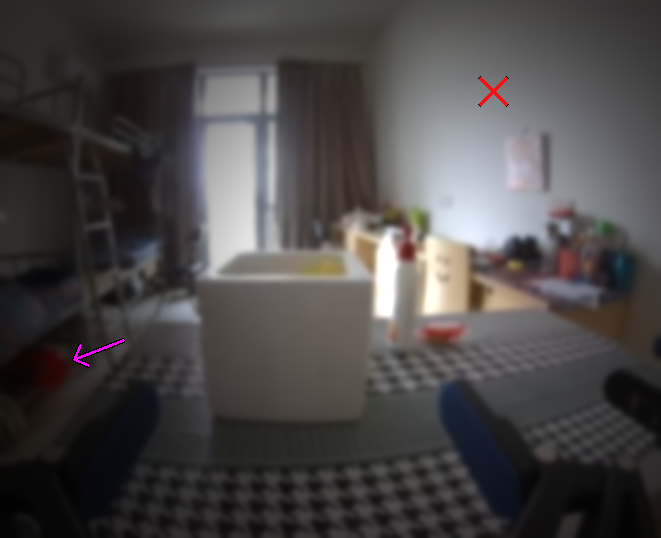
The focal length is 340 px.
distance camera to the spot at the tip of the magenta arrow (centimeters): 171
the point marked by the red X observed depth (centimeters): 169
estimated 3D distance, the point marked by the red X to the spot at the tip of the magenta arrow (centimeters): 317
